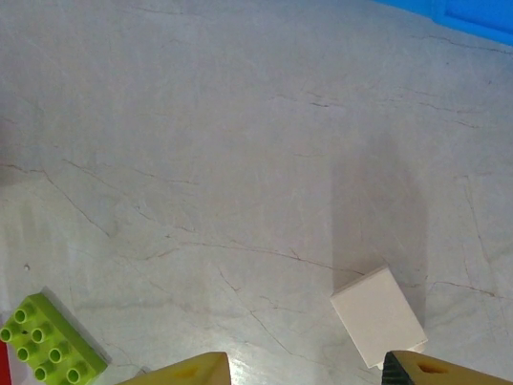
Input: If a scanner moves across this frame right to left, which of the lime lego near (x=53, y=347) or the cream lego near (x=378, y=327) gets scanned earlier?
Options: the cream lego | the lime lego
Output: the cream lego
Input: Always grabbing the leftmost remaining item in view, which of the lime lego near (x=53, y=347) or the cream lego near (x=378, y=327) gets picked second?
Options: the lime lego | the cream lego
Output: the cream lego
